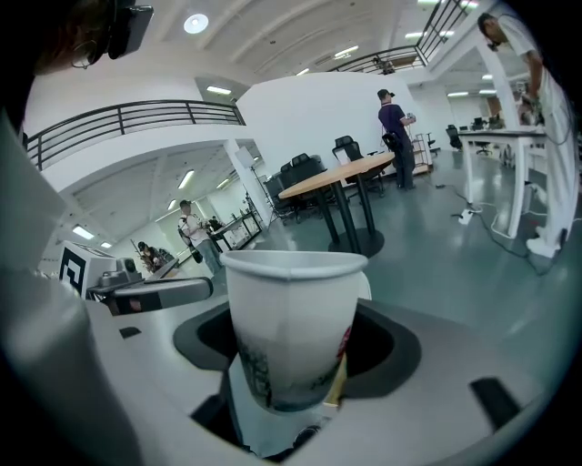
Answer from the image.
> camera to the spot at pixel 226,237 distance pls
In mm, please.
2868
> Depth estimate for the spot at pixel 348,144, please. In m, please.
2.070
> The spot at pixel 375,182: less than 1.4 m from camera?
No.
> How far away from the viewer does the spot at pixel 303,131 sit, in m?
2.715
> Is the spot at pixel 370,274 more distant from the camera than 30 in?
Yes.
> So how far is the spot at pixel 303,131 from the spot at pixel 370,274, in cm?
317.4
